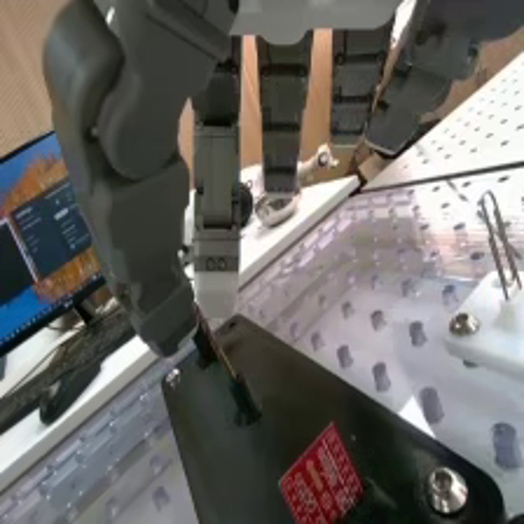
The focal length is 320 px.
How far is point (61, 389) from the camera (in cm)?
52.1
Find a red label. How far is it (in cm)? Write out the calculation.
Pixel: (323, 485)
Opposite edges: (284, 497), (351, 463)
Size in pixels = √((351 − 284)² + (497 − 463)²) = 75 px
Actual size ≈ 2.0 cm
Distance from the camera = focal length × actual size / size in pixels = 320 × 2.0 / 75 = 8.5 cm
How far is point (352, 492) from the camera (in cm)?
8.6
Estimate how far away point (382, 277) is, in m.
0.195
